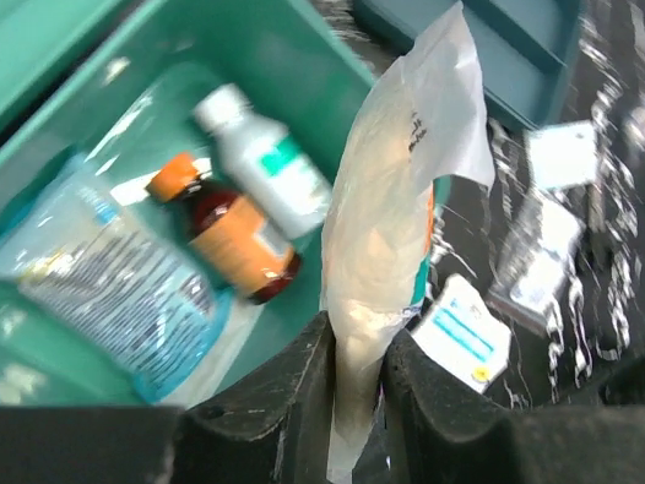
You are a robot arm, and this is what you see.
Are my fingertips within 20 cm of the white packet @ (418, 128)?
yes
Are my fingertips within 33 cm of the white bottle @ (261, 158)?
yes
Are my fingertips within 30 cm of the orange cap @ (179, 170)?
yes
